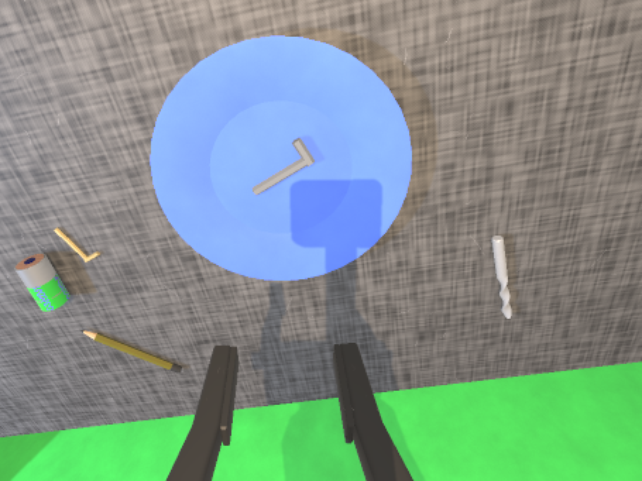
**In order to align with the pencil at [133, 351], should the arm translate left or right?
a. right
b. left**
b

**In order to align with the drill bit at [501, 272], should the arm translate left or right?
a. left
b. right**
b

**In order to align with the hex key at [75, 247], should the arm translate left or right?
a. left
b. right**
a

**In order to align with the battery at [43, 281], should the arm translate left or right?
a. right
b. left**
b

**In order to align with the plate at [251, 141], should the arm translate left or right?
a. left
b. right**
a

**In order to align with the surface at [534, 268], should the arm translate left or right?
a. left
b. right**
b

